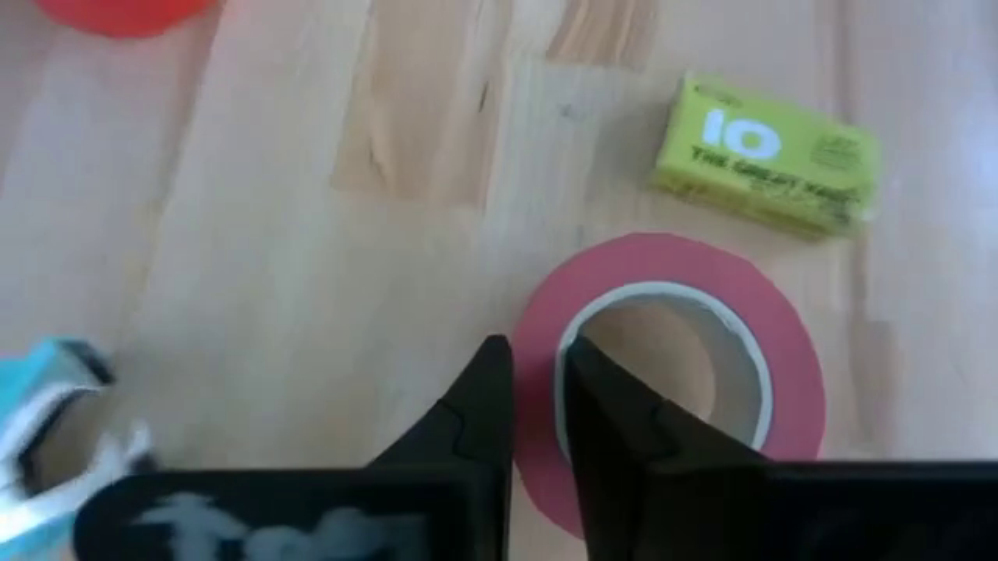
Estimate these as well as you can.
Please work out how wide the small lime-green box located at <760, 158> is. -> 31mm
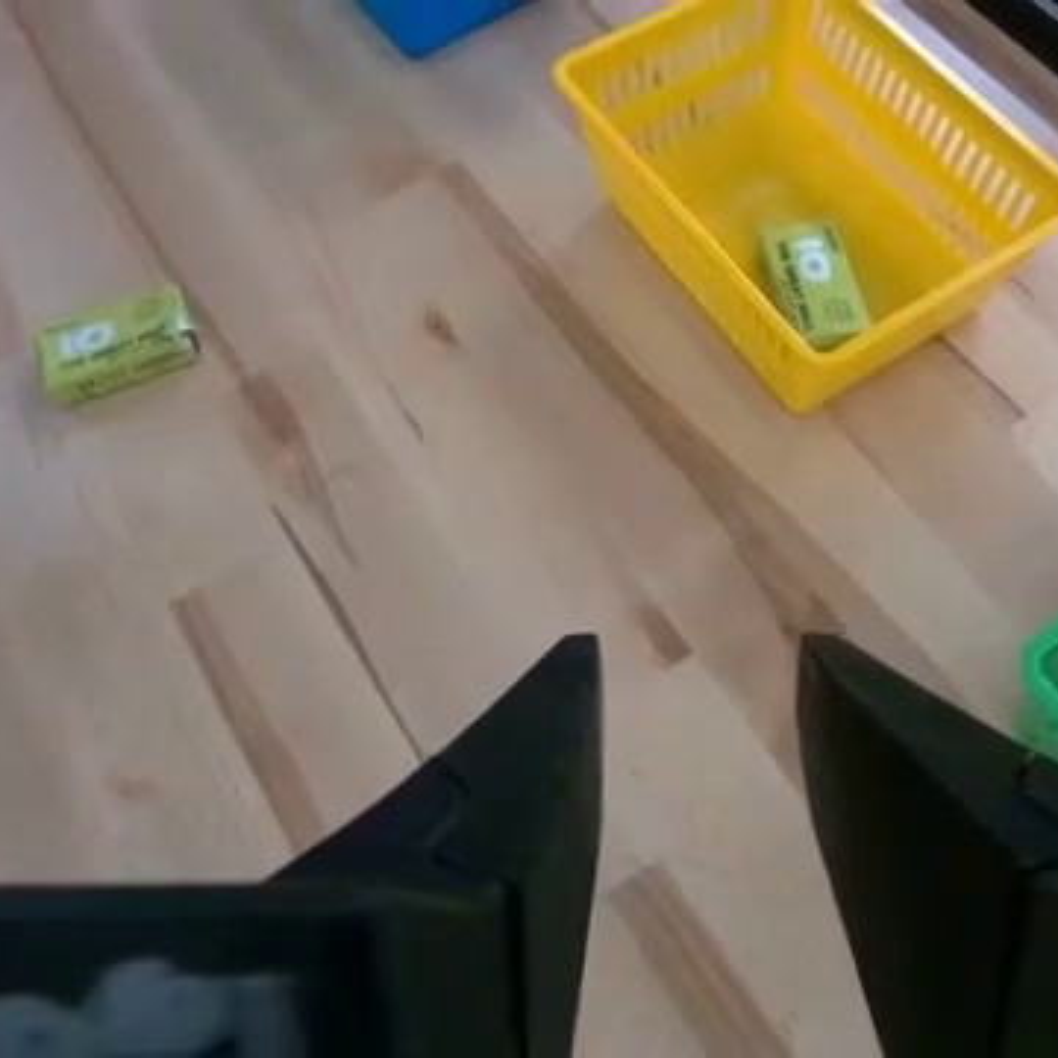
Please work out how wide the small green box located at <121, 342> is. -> 30mm
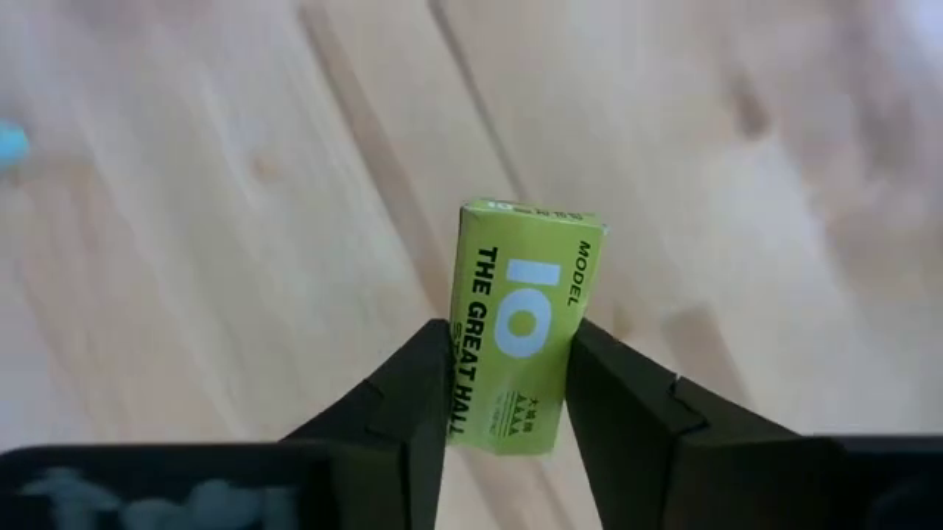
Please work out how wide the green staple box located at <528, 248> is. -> 24mm
